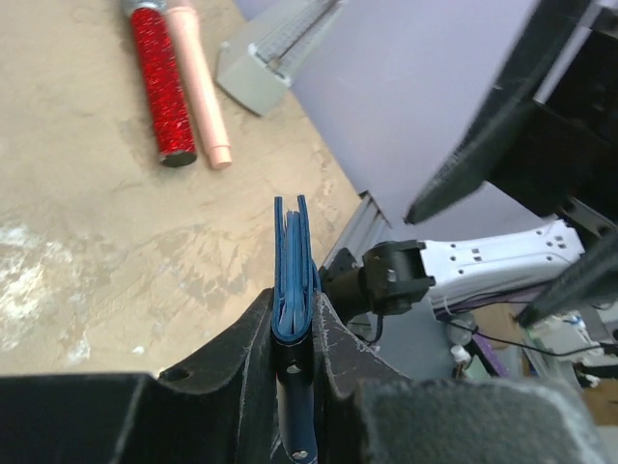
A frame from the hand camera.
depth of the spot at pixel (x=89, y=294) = 30.9 centimeters
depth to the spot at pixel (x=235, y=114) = 54.7 centimeters
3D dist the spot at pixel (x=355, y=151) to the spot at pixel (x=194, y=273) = 45.0 centimeters
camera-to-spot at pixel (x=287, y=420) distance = 12.2 centimeters
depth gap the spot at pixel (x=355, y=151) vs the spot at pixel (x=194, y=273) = 34.4 centimeters
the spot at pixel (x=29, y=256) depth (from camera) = 28.6 centimeters
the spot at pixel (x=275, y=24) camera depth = 50.1 centimeters
